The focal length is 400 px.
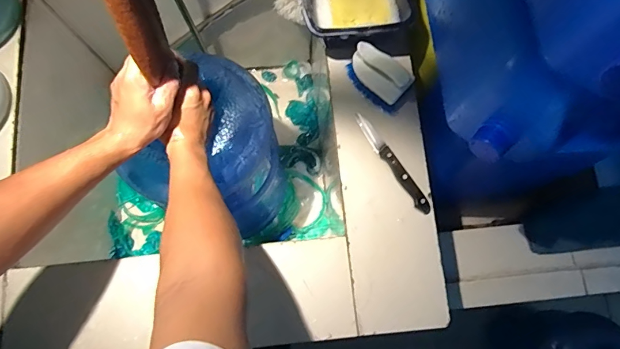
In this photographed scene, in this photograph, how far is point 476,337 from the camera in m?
1.290

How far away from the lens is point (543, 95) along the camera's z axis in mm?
409

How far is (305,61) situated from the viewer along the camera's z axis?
3.401ft

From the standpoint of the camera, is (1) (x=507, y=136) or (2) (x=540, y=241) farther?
(2) (x=540, y=241)

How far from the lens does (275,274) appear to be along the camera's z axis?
582 mm

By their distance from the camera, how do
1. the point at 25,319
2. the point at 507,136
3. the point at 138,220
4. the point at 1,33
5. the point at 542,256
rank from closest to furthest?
the point at 507,136 < the point at 25,319 < the point at 1,33 < the point at 542,256 < the point at 138,220

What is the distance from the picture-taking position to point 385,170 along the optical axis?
24.13 inches

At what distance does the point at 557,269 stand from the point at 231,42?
35.10 inches

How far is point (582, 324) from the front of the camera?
105.0 centimetres

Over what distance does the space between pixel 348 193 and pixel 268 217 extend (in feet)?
1.082

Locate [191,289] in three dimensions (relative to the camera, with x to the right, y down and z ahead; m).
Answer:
(-0.098, 0.095, 0.330)

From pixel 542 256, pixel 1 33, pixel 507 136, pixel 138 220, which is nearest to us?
pixel 507 136

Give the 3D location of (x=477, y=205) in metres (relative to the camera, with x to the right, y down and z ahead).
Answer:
(0.393, 0.074, 0.943)

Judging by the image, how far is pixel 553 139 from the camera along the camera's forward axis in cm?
42.1

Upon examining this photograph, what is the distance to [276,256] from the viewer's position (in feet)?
1.917

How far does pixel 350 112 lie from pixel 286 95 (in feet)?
1.434

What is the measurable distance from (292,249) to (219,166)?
16.2 cm

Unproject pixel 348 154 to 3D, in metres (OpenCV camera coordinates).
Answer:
(0.059, -0.032, 0.619)

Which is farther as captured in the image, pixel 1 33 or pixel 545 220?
pixel 545 220

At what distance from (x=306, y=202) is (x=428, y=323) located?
0.471m

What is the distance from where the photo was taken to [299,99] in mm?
1034

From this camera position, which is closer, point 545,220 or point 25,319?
point 25,319

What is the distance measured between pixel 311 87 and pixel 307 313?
2.060 feet
